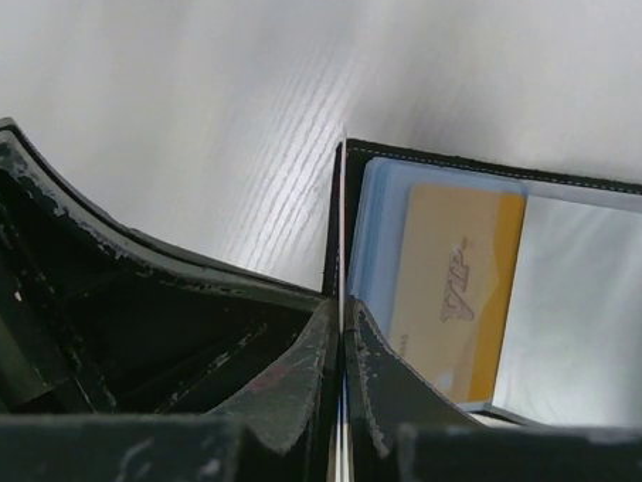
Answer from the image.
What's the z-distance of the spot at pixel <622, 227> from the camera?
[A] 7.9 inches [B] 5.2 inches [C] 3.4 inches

[A] 7.9 inches

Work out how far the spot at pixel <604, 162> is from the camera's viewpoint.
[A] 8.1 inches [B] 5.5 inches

[A] 8.1 inches

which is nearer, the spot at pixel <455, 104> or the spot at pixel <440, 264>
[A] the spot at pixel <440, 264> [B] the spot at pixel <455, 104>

[A] the spot at pixel <440, 264>

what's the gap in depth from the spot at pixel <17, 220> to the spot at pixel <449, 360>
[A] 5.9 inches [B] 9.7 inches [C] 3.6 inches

[C] 3.6 inches

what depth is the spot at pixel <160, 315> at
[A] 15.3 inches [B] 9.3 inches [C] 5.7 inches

[C] 5.7 inches

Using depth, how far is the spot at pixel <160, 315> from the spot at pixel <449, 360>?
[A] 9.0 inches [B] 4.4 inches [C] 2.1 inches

[B] 4.4 inches

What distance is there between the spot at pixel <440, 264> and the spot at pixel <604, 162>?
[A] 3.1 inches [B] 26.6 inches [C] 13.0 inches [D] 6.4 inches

[A] 3.1 inches

